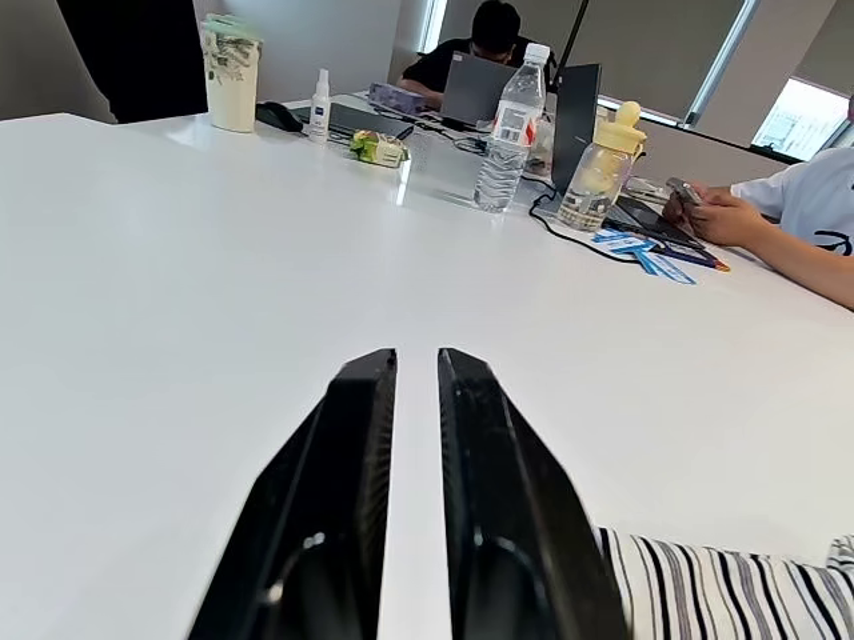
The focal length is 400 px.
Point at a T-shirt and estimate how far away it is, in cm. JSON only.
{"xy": [807, 196], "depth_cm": 89.1}
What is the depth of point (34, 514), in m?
0.153
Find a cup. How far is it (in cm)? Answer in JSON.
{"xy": [232, 50], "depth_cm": 58.8}
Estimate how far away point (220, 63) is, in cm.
59.6
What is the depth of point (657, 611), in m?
0.171
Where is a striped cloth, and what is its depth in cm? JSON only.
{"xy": [683, 592], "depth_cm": 18.0}
